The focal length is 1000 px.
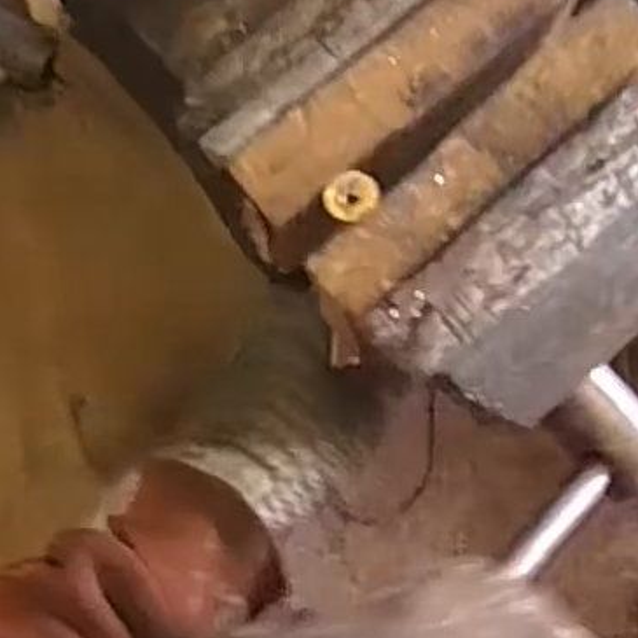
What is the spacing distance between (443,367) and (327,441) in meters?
0.119

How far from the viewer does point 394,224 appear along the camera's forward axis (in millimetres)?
294

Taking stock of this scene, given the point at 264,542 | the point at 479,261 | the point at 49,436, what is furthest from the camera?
the point at 49,436

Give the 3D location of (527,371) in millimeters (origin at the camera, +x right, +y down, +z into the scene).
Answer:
(63, 16, 304)

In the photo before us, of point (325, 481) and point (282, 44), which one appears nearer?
point (282, 44)

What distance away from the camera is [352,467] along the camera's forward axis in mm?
405

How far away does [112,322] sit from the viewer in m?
0.461

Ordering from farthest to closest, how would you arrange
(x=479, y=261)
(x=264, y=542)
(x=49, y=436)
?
(x=49, y=436) → (x=264, y=542) → (x=479, y=261)

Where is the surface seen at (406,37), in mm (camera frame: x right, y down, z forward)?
(26, -83, 304)

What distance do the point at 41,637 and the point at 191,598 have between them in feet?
0.186

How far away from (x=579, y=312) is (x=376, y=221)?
67mm

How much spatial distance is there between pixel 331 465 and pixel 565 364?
121 mm

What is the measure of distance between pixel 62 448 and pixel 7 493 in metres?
0.032

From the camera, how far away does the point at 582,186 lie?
0.291m

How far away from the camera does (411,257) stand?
0.292 metres

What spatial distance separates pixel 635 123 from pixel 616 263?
4.0cm

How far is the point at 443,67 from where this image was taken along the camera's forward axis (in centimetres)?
30.4

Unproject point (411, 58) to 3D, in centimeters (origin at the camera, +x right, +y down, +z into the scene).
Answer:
(2.8, -7.7, 30.4)

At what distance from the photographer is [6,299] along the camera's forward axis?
44.7 cm

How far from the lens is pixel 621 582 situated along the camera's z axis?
1263mm

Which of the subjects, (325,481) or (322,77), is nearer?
(322,77)

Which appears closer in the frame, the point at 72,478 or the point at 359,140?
the point at 359,140

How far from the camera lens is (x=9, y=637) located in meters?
0.336
